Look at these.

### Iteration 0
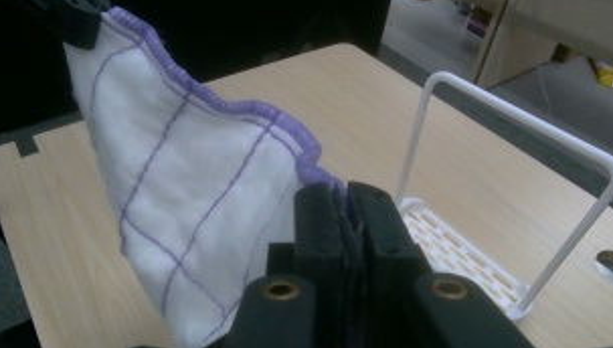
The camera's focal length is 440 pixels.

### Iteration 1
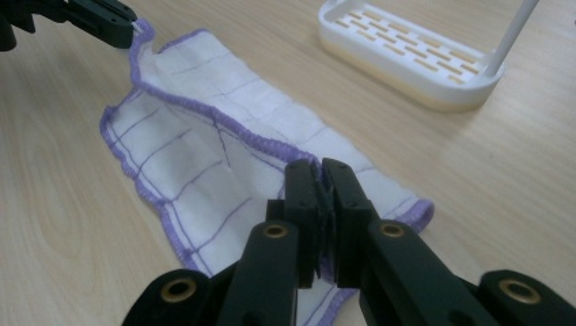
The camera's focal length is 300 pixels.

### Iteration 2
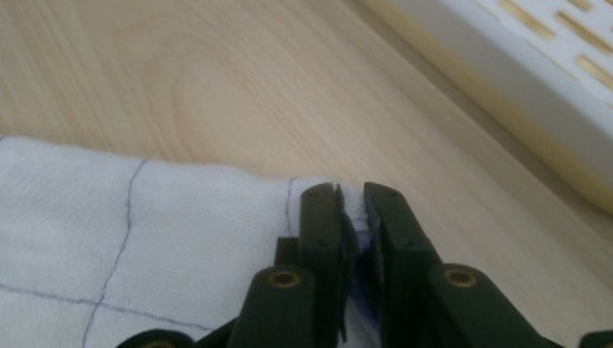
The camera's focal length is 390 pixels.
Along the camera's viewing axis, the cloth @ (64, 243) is 0.100 metres out.
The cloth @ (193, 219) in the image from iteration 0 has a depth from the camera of 0.189 metres.
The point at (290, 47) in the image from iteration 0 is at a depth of 1.678 metres.
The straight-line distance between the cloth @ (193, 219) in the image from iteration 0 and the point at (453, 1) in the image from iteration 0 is 2.802 metres.
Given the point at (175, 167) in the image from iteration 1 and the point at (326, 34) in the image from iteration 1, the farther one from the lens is the point at (326, 34) in the image from iteration 1.
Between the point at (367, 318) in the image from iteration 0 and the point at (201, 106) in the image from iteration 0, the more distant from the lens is the point at (201, 106) in the image from iteration 0.
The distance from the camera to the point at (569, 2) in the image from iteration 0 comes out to 1.526 metres.
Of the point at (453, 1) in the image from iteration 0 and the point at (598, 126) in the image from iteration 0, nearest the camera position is the point at (598, 126) in the image from iteration 0.
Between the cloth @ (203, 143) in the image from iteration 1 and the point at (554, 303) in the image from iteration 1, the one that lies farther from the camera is the cloth @ (203, 143) in the image from iteration 1.
